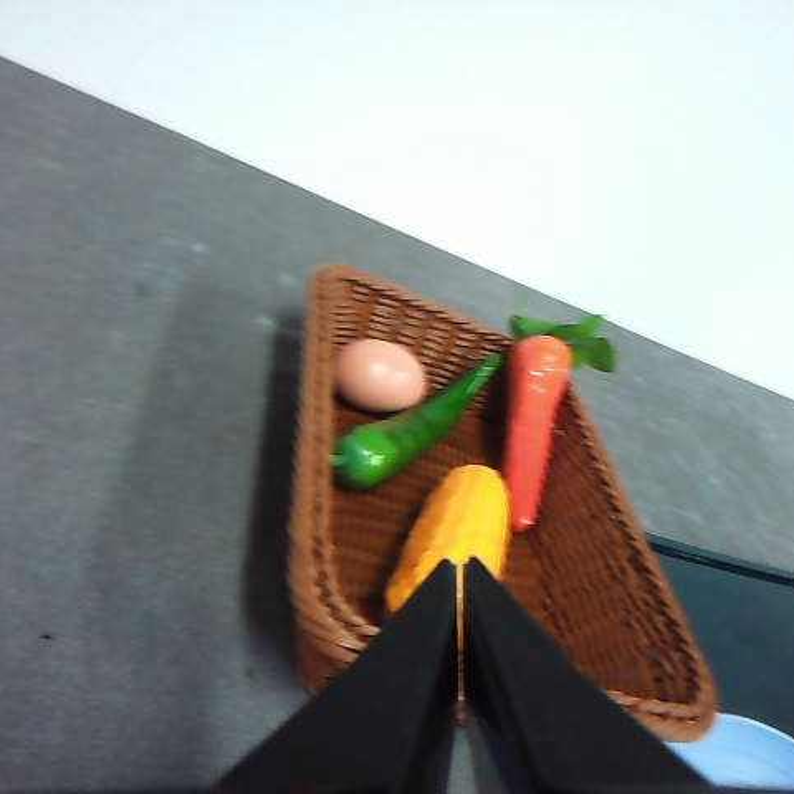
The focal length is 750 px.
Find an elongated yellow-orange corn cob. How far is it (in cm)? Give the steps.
Pixel: (452, 536)
Endpoints: (411, 529), (503, 568)
Apparent size = √((503 - 411)² + (568 - 529)²) = 100 px
Actual size ≈ 4.7 cm
Distance = focal length × actual size / apparent size = 750 × 4.7 / 100 = 35.2 cm
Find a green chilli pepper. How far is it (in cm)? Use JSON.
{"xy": [402, 434], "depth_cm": 41.1}
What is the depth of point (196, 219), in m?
0.59
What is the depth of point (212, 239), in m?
0.58
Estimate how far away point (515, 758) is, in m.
0.07
